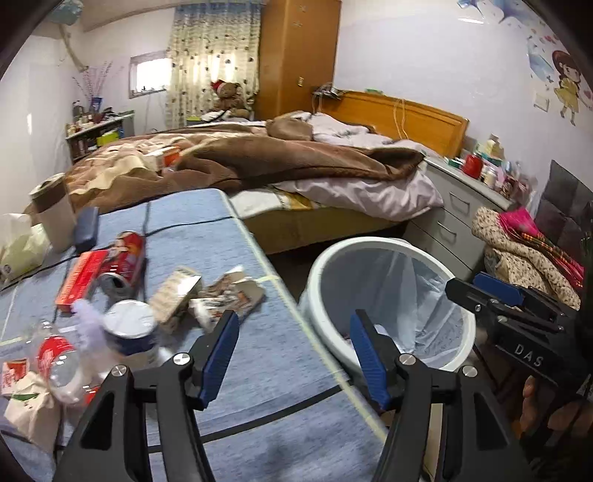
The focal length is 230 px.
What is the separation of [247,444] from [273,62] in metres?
2.43

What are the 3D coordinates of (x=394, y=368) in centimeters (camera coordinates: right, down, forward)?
(3.7, 4.1, 7.1)

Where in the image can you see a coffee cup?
(56, 215)

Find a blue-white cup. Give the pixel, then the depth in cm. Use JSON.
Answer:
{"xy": [130, 330], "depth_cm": 12.8}

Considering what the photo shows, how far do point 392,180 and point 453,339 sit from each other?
0.69 meters

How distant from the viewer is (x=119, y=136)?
4.936 feet

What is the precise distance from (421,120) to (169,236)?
1390 millimetres

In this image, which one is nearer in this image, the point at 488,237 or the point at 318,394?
the point at 318,394

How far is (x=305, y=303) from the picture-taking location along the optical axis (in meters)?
0.26

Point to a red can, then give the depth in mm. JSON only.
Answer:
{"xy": [126, 260], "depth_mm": 220}

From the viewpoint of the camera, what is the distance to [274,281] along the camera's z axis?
0.27 metres

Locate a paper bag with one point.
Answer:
[33, 408]

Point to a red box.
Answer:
(80, 276)

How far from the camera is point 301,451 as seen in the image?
130mm

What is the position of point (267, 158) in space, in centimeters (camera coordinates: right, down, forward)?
(-8.1, -30.1, 66.1)

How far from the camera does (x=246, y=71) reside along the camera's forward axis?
1889 millimetres

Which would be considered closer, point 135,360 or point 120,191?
point 135,360

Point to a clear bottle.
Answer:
[59,360]

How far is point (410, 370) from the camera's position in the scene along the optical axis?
0.07 m

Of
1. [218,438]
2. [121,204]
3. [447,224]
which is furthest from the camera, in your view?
[447,224]

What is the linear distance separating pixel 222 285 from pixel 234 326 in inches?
5.05

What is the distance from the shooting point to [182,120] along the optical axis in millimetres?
1975

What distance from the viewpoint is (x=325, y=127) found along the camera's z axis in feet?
4.55
